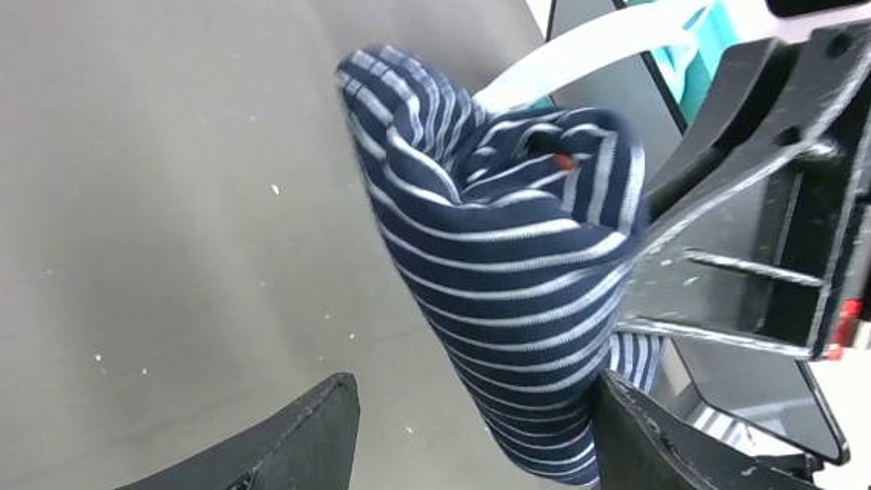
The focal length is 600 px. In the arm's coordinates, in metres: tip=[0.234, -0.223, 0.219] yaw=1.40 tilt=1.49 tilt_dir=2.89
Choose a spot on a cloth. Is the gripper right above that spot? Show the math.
Cloth: pixel (510, 214)
Going straight down, the gripper lands at: (471, 385)
Error right in the image ≈ -0.028 m (as if seen from straight overhead; perspective puts the point's pixel right of the landing spot)
Error up in the image ≈ 0.011 m
Image right, in the arm's axes = (cos(yaw), sin(yaw)) = (cos(1.40), sin(1.40)) = (0.170, 0.985)
Image up, in the arm's axes = (-sin(yaw), cos(yaw)) = (-0.985, 0.170)
Move = error right · image right + error up · image up = -0.028 · (0.170, 0.985) + 0.011 · (-0.985, 0.170) = (-0.016, -0.026) m
Goal = tip + move = (0.234, -0.223) + (-0.016, -0.026) = (0.218, -0.249) m
Length of the move = √((-0.016)² + (-0.026)²) = 0.031 m
Lined up (within 0.02 m)? 0.031 ≥ 0.02, so no
